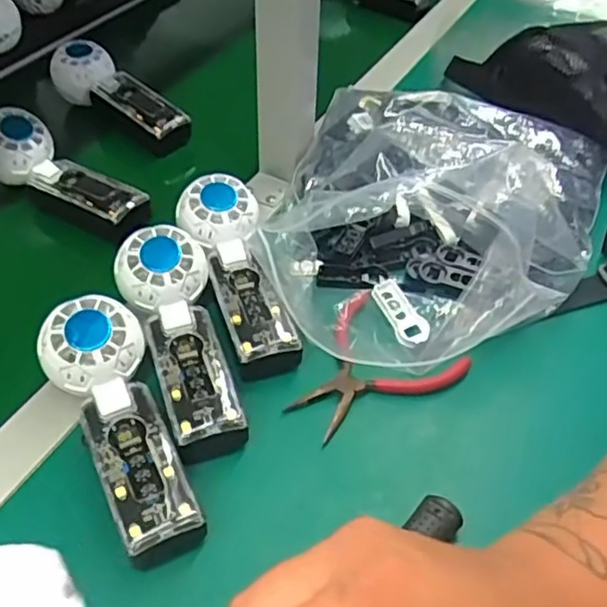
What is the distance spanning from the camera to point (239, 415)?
39.6cm

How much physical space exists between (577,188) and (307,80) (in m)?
0.253

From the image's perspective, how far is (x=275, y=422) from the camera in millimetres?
423

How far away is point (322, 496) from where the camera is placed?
0.393 meters

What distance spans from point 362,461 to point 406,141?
0.879 ft

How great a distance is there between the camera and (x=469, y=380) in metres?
0.449

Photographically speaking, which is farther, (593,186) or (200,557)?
(593,186)

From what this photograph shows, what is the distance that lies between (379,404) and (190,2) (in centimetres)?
84.7

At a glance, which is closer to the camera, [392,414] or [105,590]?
[105,590]

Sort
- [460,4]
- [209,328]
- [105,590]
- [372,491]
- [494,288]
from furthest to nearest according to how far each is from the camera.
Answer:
[460,4]
[494,288]
[209,328]
[372,491]
[105,590]

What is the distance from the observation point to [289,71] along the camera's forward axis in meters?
0.572

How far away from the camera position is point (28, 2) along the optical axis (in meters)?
0.788

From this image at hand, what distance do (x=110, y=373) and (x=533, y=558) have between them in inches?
10.19

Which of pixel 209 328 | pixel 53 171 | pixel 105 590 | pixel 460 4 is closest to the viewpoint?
pixel 105 590

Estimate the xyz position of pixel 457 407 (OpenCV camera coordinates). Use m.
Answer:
(0.101, 0.069, 0.437)

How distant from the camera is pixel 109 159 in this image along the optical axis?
0.690 m

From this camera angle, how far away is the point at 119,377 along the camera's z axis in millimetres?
409

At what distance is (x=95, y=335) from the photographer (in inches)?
15.72

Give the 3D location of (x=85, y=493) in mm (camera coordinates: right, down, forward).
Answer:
(-129, 112, 382)

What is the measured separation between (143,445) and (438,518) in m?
0.172

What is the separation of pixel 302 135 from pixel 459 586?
0.461 meters

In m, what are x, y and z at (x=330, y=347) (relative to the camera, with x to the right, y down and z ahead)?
(0.018, 0.030, 0.447)

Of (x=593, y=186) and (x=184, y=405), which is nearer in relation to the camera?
(x=184, y=405)
